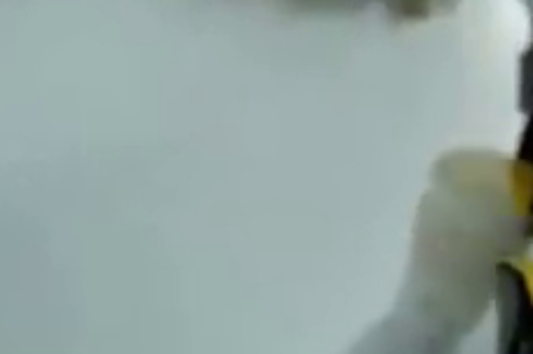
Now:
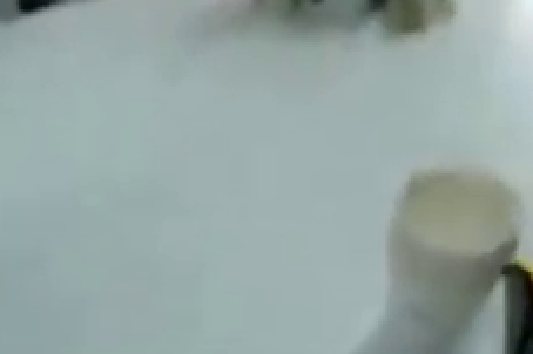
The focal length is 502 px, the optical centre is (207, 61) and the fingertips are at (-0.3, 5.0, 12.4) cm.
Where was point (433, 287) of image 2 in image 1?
[445, 278]
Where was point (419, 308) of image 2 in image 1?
[431, 299]
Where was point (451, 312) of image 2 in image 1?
[462, 308]
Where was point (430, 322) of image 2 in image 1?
[438, 315]
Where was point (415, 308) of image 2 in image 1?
[428, 299]
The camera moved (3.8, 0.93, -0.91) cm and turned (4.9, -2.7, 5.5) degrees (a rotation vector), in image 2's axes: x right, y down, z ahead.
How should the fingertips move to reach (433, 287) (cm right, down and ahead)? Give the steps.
Same point in image 1: (445, 278)
Lens distortion: too large to triangulate
Depth: about 21.1 cm
Right of the camera: about 11.1 cm
Down from the camera: about 11.1 cm
From the fingertips = (right, down, depth) - fingertips = (11.1, 11.1, 21.1) - (-0.3, 5.0, 12.4) = (11.4, 6.1, 8.7) cm
Between the fingers? no
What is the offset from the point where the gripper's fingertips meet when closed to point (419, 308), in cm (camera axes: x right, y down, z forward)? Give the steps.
Same point in image 1: (431, 299)
Lens distortion: too large to triangulate
Depth: about 22.1 cm
Right of the camera: about 11.0 cm
Down from the camera: about 12.8 cm
From the fingertips = (right, down, depth) - fingertips = (11.0, 12.8, 22.1) - (-0.3, 5.0, 12.4) = (11.3, 7.8, 9.7) cm
Between the fingers? no
